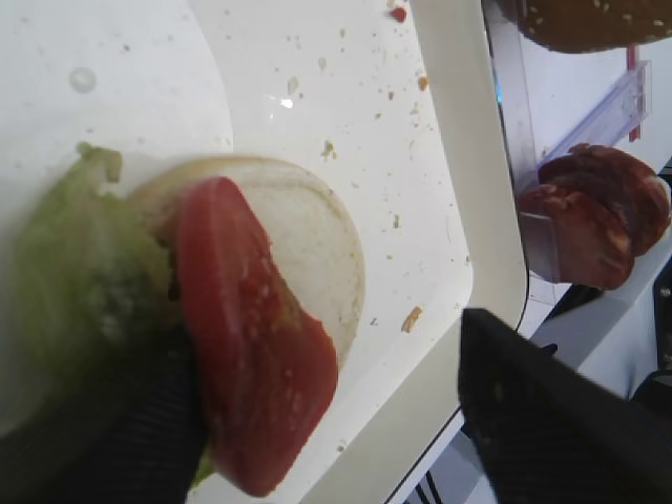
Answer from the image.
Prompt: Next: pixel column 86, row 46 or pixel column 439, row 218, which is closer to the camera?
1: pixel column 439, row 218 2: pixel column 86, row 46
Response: 2

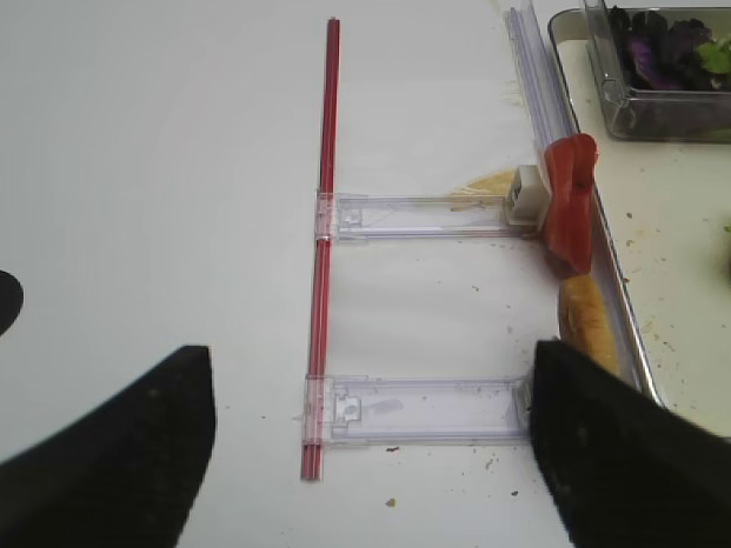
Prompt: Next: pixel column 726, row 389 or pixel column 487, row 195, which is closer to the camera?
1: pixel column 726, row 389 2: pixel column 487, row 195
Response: 1

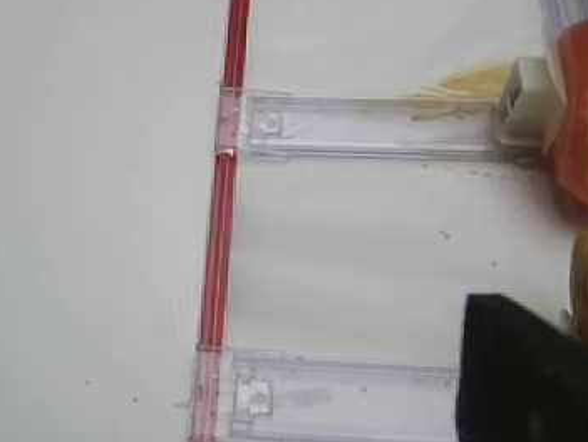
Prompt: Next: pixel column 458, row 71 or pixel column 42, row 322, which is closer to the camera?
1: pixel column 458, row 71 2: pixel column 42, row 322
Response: 2

